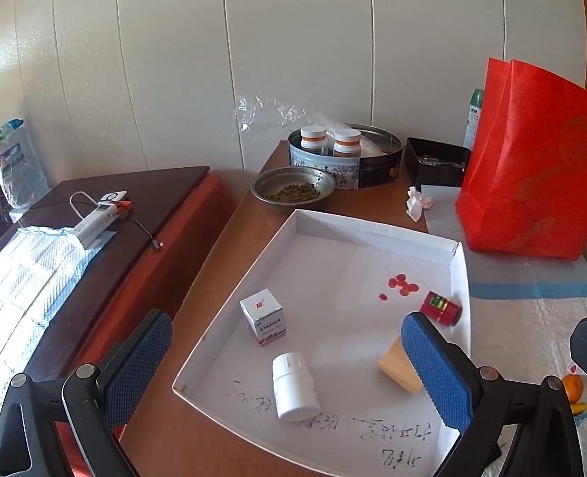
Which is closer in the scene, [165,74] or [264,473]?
[264,473]

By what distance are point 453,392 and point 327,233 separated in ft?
1.156

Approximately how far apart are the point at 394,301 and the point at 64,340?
0.532m

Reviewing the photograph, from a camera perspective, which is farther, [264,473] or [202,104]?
[202,104]

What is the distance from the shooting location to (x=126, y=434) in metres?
0.188

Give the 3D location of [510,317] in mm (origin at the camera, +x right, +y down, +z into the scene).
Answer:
(288, 104, 272)

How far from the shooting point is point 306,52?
1.998 ft

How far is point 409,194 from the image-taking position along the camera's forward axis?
46.5cm

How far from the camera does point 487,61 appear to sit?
0.502m

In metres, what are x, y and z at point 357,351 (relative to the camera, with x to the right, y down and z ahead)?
(0.067, 0.118, 0.269)

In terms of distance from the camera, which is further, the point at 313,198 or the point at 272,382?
the point at 313,198

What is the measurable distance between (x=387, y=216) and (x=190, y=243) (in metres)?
0.474

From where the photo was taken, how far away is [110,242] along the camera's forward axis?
0.553 meters

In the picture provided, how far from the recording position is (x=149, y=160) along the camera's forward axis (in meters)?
0.891

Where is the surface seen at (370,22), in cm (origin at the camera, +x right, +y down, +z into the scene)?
(19.9, -54.7, 52.6)

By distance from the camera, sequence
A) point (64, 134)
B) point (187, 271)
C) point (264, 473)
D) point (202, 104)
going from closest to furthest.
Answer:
point (264, 473) < point (187, 271) < point (202, 104) < point (64, 134)

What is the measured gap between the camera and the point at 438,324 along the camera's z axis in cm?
27.9

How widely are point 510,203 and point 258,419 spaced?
408 millimetres

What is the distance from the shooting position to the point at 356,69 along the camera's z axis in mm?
617

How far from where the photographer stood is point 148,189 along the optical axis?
0.757 meters

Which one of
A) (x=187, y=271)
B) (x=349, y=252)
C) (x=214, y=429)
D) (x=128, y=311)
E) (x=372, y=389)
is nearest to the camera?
(x=214, y=429)

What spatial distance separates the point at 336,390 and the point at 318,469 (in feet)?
0.295

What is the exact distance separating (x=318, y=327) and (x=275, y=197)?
289 millimetres
